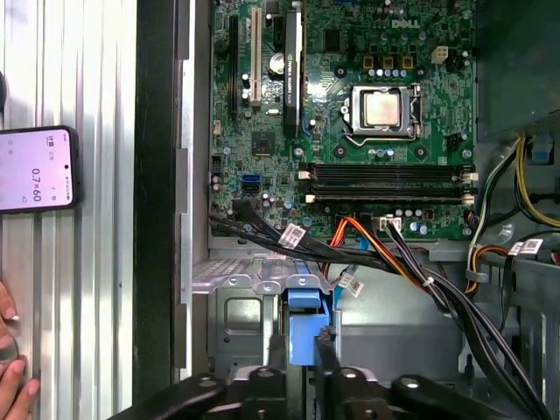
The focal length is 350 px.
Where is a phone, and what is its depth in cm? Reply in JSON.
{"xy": [35, 169], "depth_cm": 32.6}
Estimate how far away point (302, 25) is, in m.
0.25
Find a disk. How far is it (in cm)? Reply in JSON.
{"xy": [307, 311], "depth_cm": 18.3}
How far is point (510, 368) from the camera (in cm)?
23.1
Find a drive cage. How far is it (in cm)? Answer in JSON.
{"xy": [237, 318], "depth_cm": 33.4}
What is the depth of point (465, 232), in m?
0.32
